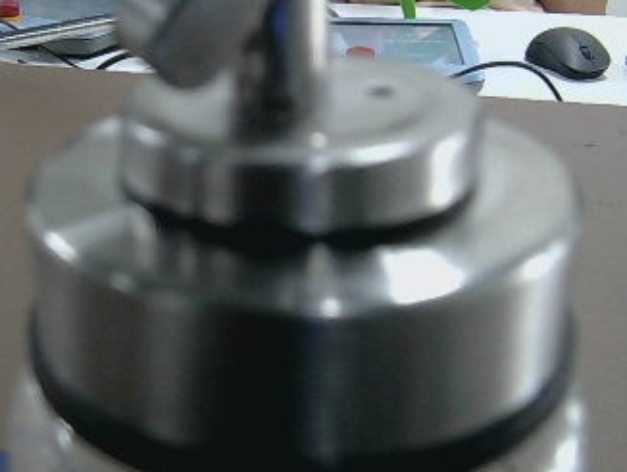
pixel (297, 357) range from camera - 3 inches.
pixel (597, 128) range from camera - 23 inches.
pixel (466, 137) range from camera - 3 inches.
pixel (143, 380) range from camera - 3 inches.
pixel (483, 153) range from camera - 4 inches.
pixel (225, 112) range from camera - 3 inches.
